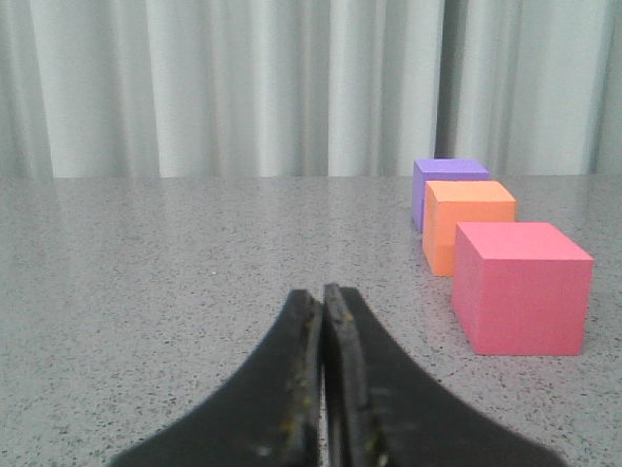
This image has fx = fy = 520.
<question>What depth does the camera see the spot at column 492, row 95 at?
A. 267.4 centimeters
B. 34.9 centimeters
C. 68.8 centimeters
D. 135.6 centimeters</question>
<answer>C.</answer>
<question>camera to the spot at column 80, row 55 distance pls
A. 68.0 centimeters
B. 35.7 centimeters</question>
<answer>A.</answer>
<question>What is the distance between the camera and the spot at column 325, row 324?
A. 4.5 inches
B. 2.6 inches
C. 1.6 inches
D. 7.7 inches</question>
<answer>A.</answer>
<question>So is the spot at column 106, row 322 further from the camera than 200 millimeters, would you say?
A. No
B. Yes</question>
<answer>B.</answer>
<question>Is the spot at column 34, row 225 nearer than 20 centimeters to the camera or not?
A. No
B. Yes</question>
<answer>A.</answer>
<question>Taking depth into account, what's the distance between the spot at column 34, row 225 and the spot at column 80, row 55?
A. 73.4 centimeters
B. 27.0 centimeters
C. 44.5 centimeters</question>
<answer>B.</answer>
